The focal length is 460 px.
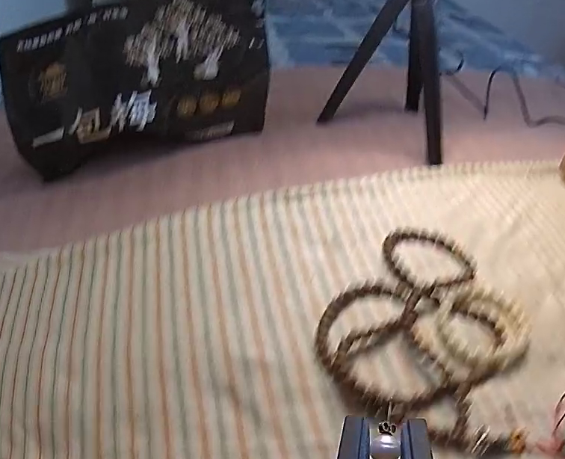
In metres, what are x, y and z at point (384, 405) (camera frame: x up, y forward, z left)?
(-0.087, 0.213, -0.049)

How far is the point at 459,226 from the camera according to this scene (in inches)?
13.06

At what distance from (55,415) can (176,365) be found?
0.075 m

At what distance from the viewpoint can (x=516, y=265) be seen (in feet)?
0.981

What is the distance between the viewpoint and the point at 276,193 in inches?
13.92

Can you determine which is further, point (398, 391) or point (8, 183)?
point (8, 183)

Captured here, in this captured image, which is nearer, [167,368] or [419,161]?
[167,368]

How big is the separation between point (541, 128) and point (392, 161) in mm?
232

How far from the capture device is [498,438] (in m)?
0.199

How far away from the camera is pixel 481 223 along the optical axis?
0.336m

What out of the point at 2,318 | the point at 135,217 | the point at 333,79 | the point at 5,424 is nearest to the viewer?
the point at 5,424

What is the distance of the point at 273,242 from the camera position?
1.034 feet

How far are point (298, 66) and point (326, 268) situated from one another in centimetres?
37.7

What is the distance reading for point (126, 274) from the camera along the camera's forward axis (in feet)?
0.954

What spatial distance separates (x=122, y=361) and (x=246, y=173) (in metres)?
0.195

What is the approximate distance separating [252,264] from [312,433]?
12.2 centimetres

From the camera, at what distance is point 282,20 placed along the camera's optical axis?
32.48 inches

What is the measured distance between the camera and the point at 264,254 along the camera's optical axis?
30.6cm

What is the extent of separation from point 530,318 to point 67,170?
39.6 centimetres

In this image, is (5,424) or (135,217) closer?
(5,424)

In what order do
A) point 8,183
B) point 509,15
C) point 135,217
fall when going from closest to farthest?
point 135,217, point 8,183, point 509,15

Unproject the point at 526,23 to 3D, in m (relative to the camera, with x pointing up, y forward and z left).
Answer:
(0.951, 1.667, -0.982)

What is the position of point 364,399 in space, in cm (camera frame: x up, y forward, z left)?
(-8.5, 21.8, -4.0)
